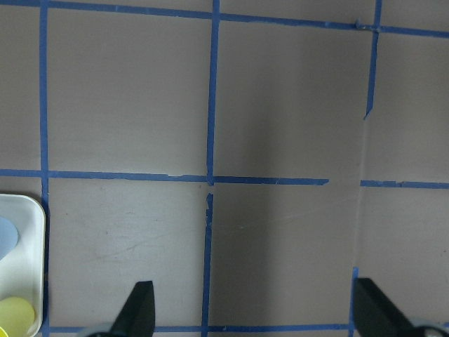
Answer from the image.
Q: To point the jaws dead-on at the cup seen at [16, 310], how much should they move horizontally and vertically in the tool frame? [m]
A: left by 0.308, down by 0.172
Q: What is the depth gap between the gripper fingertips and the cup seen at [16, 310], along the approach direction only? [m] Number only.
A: 0.272
